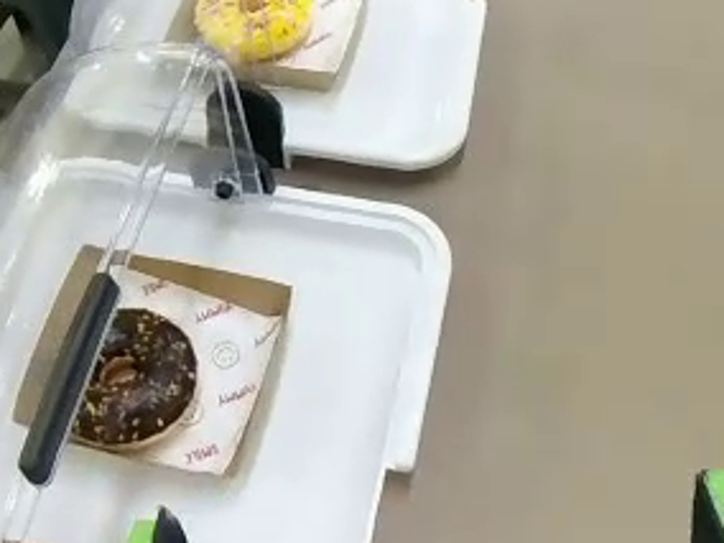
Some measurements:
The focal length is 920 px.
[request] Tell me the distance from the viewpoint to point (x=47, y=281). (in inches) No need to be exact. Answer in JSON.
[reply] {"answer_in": 16}
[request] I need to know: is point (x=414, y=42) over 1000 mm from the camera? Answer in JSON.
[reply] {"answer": false}
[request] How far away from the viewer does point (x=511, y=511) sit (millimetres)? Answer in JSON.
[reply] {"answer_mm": 533}
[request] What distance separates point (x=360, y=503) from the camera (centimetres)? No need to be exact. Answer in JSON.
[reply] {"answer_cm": 53}
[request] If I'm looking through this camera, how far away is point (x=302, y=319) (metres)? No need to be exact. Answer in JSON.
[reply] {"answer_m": 0.59}
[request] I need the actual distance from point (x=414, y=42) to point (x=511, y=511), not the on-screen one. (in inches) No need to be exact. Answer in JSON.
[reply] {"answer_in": 15}
